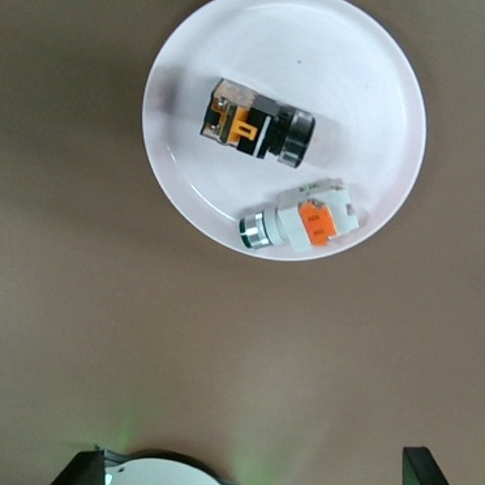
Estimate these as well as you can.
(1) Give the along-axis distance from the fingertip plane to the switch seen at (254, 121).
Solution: about 15.7 centimetres
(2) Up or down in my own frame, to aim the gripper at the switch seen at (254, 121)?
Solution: up
